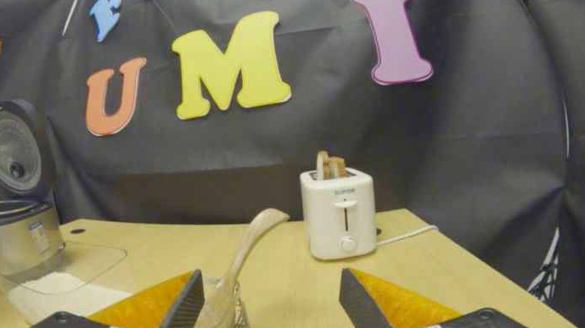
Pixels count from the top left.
(1) Planning a pinch grasp on the white toaster located at (339, 199): how wide is it (cm)? Number only.
Solution: 12.5
(2) Which has the lower depth value, the white toaster located at (339, 199) or the wooden spoon located at (225, 302)?
Solution: wooden spoon
